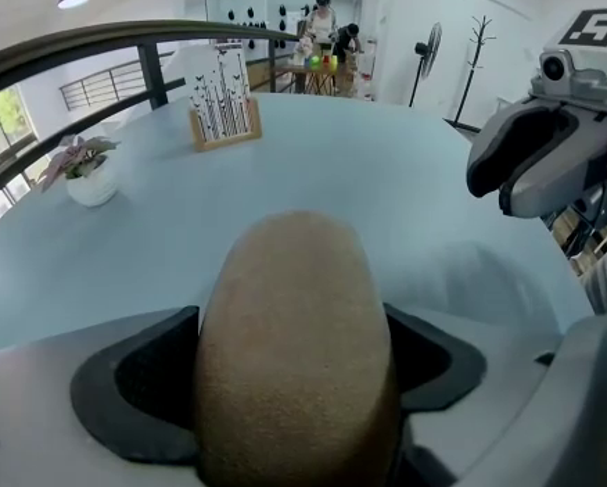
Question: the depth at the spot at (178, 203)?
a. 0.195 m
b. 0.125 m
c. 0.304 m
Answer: a

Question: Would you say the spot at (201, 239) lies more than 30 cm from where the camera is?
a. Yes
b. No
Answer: b

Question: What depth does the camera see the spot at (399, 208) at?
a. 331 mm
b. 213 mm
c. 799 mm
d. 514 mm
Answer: b

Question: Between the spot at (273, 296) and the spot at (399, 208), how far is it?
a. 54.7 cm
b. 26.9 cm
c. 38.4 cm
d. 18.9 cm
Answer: d

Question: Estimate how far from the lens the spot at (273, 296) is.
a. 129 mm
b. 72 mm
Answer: b

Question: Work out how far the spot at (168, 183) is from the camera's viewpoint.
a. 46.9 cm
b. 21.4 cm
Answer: b

